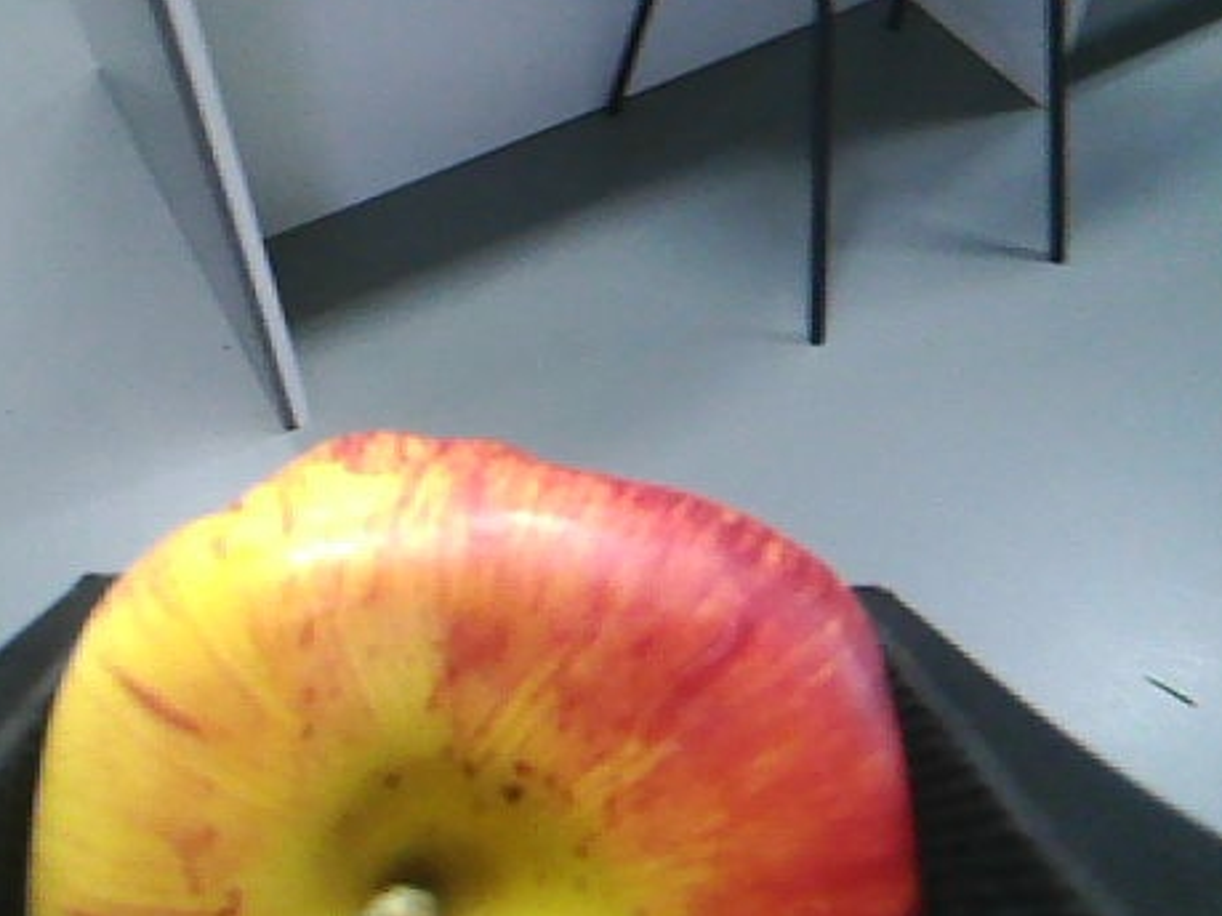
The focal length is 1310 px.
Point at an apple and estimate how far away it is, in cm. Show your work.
Position in the image: (467, 709)
Edges: (49, 729), (895, 729)
Span in pixels = 895 - 49 = 846 px
True span ≈ 5.9 cm
Distance from the camera = focal length · true span / span in pixels = 1310 · 5.9 / 846 = 9.1 cm
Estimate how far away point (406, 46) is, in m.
1.676
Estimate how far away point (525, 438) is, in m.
1.583
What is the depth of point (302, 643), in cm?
9.1
